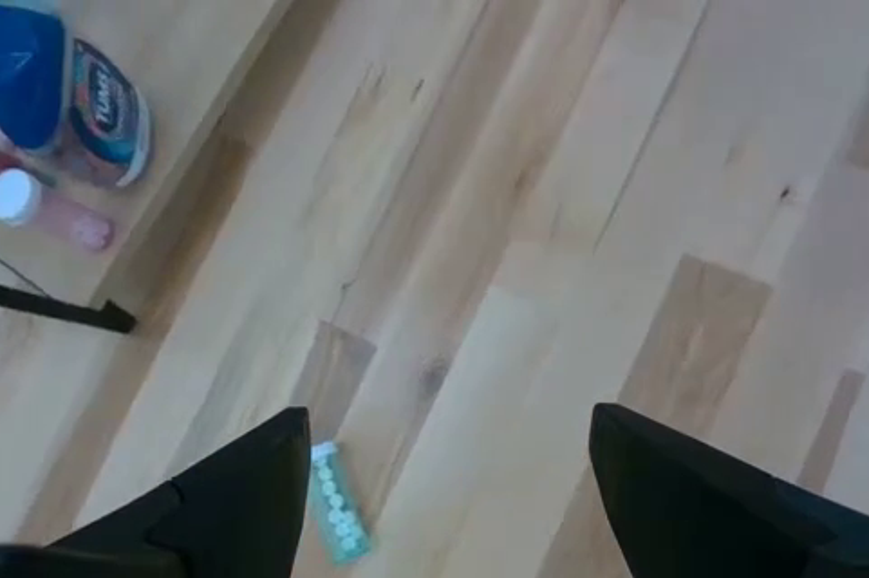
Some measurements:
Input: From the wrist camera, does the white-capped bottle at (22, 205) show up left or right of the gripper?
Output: left
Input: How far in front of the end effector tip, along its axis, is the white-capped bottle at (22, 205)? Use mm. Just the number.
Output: 194
